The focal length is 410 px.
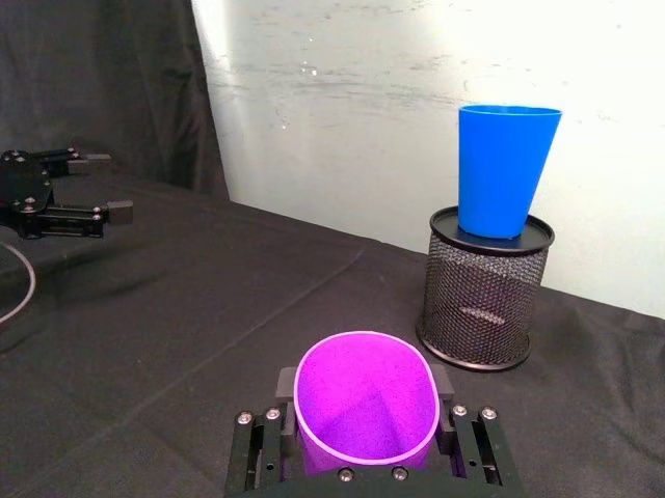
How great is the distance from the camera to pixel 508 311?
0.905ft

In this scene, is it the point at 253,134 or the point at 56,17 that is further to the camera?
the point at 253,134

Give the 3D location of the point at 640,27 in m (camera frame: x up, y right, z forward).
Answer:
(0.286, 0.397, 0.523)

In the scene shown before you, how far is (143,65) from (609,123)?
824 mm

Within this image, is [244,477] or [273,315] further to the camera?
[273,315]

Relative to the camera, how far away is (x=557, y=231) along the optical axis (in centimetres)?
66.7

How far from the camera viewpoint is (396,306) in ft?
1.228

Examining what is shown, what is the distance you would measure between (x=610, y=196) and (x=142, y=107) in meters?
0.856

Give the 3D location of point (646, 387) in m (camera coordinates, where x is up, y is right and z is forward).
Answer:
(-0.096, 0.219, 0.282)

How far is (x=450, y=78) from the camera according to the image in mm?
675

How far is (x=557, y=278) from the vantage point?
0.694m

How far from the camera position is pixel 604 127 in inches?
22.83

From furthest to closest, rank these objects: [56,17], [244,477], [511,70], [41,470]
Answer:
[56,17] > [511,70] > [41,470] > [244,477]

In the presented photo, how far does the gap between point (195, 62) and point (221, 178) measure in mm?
257

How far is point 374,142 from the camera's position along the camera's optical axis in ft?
2.613

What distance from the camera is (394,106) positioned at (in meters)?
0.746

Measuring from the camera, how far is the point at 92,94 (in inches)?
29.44

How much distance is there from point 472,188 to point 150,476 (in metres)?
0.258

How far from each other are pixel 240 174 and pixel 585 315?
861 millimetres

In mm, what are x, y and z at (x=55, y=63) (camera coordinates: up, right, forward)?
(321, -476, 699)

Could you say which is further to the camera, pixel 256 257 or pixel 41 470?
pixel 256 257

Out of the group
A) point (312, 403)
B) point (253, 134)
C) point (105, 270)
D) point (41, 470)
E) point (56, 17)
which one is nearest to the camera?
point (312, 403)

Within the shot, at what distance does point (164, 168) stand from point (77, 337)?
645 millimetres
